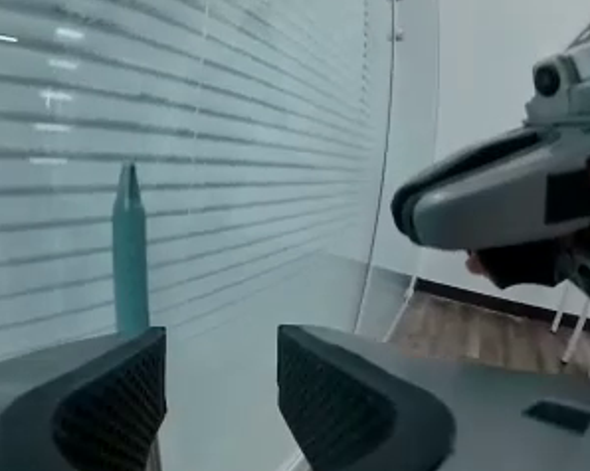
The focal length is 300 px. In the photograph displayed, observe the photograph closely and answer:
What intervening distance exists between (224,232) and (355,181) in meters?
0.368

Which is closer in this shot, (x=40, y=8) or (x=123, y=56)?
(x=40, y=8)

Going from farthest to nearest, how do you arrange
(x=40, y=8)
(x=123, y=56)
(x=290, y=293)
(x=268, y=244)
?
(x=290, y=293)
(x=268, y=244)
(x=123, y=56)
(x=40, y=8)

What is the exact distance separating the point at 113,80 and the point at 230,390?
1.349ft

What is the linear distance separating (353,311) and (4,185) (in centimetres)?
77.1

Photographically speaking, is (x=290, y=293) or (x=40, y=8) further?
(x=290, y=293)

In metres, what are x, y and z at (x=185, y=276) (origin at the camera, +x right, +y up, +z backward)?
(-0.107, -0.043, -0.284)

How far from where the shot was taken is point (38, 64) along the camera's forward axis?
0.402 feet

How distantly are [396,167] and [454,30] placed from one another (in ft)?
4.624

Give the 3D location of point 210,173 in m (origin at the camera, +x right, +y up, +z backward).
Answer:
(-0.081, 0.060, -0.278)

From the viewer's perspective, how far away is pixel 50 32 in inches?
4.76

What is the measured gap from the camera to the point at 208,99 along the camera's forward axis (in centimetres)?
25.1

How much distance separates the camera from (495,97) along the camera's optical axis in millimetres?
1567

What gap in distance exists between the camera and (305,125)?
0.406m

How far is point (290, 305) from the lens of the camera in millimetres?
485

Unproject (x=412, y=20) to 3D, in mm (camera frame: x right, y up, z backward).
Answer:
(437, 698, -859)

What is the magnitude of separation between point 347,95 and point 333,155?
116mm

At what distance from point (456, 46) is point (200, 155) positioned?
6.545ft

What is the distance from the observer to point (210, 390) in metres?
0.368

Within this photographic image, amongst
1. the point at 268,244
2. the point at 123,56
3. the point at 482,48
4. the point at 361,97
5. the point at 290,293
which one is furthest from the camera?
the point at 482,48

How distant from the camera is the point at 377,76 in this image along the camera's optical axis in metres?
0.615

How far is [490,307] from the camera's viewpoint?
1914 millimetres

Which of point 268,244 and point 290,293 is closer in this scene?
point 268,244
